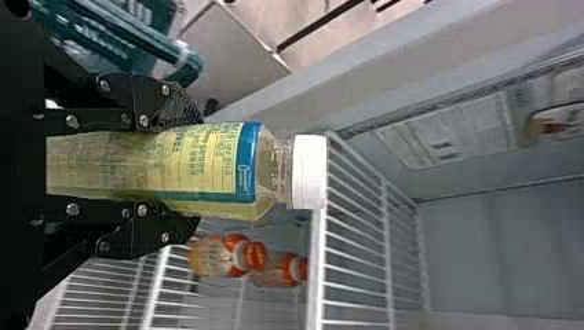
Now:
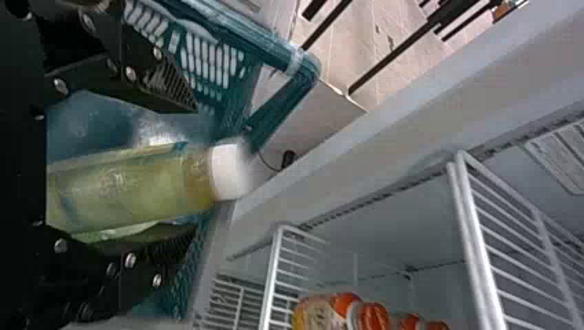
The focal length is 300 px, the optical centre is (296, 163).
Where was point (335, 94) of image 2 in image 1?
[264, 50]
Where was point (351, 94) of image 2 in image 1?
[280, 52]
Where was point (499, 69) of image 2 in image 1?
[351, 76]
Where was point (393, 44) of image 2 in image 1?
[328, 7]
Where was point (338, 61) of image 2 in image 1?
[270, 15]
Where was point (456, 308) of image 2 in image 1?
hidden
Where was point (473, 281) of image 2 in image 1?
[312, 225]
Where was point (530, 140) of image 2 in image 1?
[377, 129]
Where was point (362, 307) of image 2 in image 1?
[247, 245]
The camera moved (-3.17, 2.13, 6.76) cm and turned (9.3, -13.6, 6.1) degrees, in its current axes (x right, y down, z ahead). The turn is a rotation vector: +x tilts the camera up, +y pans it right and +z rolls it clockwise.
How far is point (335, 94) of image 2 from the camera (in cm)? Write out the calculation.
Match in image 1: (264, 50)
Lens distortion: small
With the camera's turn undone = (264, 50) rotated by (-9.3, 13.6, -6.1) degrees = (327, 103)
Shift in y = 103 - 94 = 9 px, too small to triangulate
Depth by eye ~ 117.6 cm
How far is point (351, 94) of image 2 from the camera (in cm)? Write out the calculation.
Match in image 1: (280, 52)
Lens distortion: small
With the camera's turn undone = (280, 52) rotated by (-9.3, 13.6, -6.1) degrees = (342, 102)
Shift in x = 342 - 351 = -9 px, too small to triangulate
Depth by eye ~ 122.2 cm
